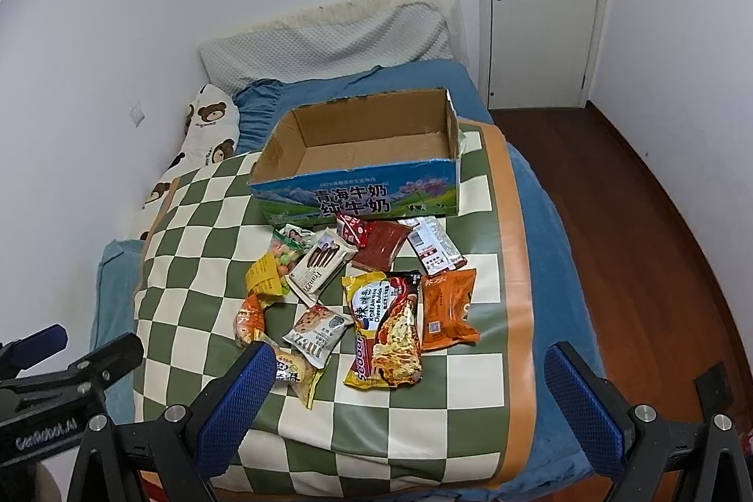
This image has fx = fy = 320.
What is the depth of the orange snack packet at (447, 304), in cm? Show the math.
True size ≈ 9.9 cm
Edge pixels: (446, 271), (450, 345)
Size in pixels = √((450 − 446)² + (345 − 271)²) = 74 px
Depth = focal length × true size ÷ size in pixels = 320 × 9.9 ÷ 74 = 42.8 cm
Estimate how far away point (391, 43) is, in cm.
150.0
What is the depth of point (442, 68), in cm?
151.0
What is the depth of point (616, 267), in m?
1.240
